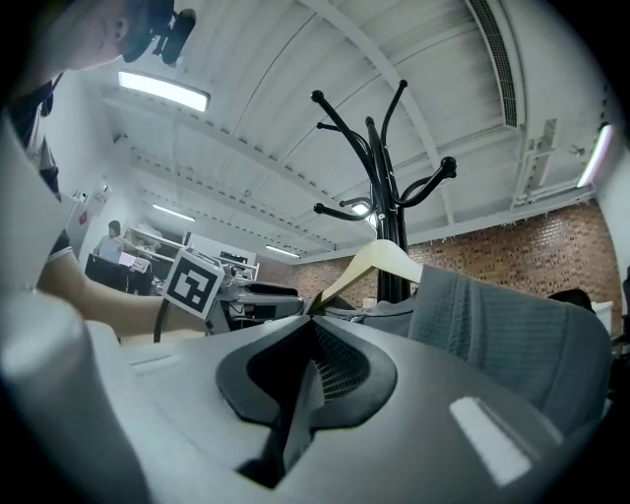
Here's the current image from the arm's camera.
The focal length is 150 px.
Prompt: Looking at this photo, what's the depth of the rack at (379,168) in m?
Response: Its depth is about 0.27 metres.

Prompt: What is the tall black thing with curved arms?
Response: It is a coat stand.

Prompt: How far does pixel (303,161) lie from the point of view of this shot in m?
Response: Approximately 1.86 metres.

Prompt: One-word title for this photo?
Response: Clothing

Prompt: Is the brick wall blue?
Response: No, it's brown.

